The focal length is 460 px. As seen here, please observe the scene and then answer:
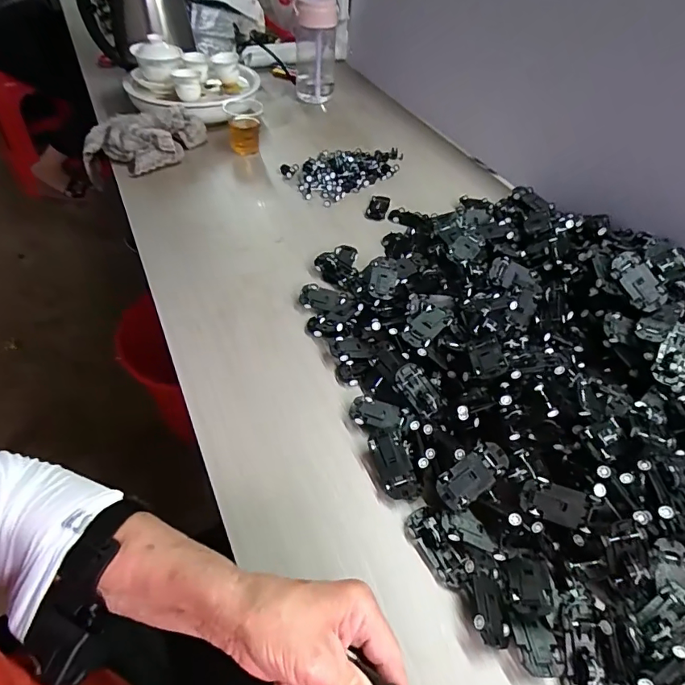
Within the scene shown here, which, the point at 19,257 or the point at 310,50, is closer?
the point at 310,50

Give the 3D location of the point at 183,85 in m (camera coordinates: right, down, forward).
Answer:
(-0.275, -0.444, 0.794)

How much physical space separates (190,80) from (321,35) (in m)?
0.278

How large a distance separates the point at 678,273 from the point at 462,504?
1.097ft

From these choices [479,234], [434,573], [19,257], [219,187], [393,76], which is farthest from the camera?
[19,257]

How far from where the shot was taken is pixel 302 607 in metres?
0.275

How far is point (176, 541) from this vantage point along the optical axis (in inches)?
12.19

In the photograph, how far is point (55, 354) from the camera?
4.576ft

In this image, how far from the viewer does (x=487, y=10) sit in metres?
0.988

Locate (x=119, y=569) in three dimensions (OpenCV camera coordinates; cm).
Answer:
(-14.6, 14.8, 30.1)

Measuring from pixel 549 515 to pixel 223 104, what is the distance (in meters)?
0.765

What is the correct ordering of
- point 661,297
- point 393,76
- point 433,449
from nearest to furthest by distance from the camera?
1. point 433,449
2. point 661,297
3. point 393,76

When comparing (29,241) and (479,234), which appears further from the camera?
(29,241)

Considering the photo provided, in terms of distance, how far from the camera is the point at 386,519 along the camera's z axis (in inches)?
15.66

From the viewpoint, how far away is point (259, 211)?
70.3 cm

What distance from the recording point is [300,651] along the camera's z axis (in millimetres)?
257

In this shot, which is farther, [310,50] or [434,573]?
[310,50]

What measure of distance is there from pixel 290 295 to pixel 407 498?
28.3 centimetres

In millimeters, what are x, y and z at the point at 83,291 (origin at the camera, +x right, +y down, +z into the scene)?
(-950, -188, 1687)

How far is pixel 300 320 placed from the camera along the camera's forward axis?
54.9 cm

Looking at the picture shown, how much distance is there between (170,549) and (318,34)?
95.3 cm

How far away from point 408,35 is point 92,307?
135.4cm

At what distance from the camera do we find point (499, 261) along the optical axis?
0.509 metres
